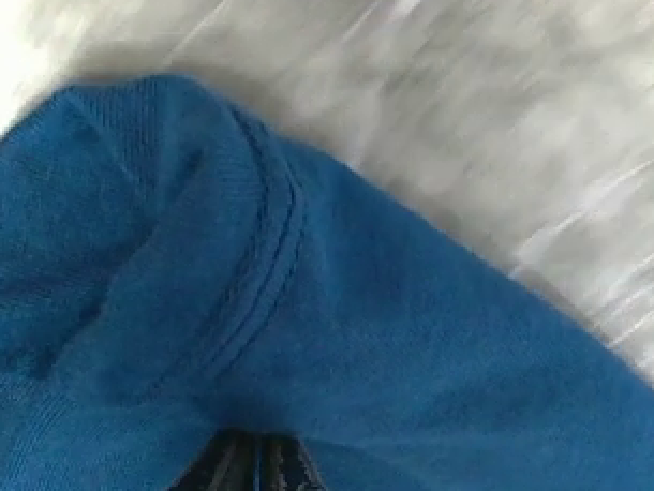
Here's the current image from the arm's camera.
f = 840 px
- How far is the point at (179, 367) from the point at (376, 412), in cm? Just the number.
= 3.6
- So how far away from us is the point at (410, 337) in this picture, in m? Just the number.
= 0.138
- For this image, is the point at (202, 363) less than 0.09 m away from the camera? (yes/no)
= No
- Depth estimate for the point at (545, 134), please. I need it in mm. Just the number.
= 129
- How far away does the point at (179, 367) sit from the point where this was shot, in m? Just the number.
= 0.133
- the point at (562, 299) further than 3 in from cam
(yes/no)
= Yes
